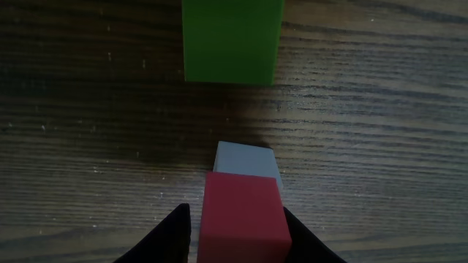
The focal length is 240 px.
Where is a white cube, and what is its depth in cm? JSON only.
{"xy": [248, 161], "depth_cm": 10.0}
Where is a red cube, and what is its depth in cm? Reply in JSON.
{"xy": [241, 222], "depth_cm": 6.8}
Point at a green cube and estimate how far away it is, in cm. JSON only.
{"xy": [232, 39], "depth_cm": 6.2}
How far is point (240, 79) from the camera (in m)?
0.068
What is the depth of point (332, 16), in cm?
8.5
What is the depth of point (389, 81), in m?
0.097
